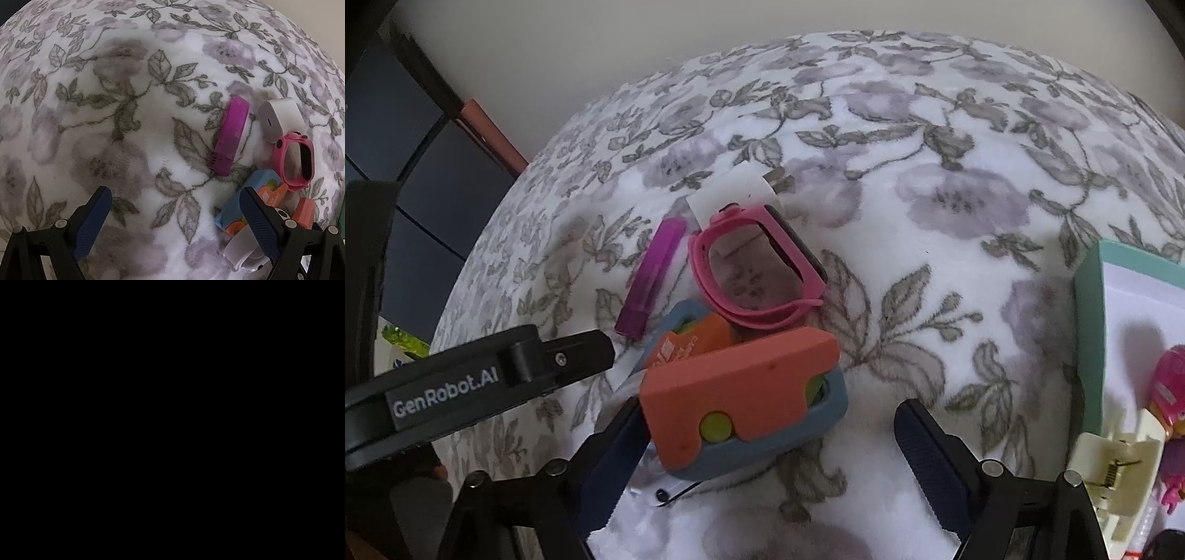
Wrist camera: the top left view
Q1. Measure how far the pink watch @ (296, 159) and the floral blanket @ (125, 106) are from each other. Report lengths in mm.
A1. 192

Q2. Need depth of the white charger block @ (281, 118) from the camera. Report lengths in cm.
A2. 13.8

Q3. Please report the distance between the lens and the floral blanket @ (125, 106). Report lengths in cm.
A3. 15.3

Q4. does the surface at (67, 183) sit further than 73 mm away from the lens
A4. yes

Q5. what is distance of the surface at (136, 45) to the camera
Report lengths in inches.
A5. 6.9

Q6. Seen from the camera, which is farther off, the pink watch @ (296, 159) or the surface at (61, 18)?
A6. surface at (61, 18)

